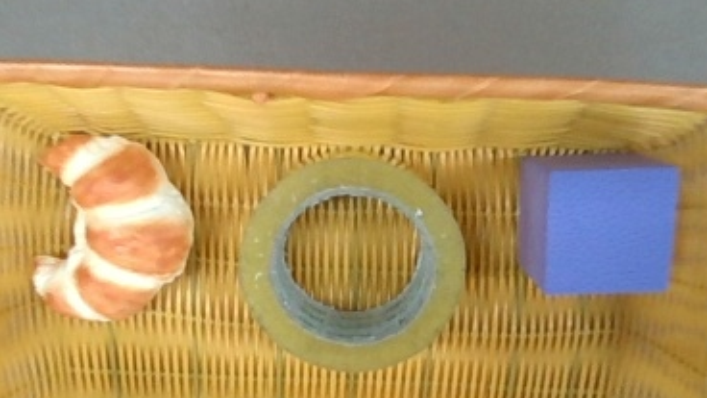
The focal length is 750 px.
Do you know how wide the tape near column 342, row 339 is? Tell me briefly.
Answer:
Around 110 millimeters across.
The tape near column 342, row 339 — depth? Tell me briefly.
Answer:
385 millimeters, roughly.
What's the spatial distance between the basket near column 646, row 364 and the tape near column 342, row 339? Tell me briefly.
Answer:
Just about 173 millimeters.
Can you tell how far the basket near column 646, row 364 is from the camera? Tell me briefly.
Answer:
Roughly 414 millimeters from the viewpoint.
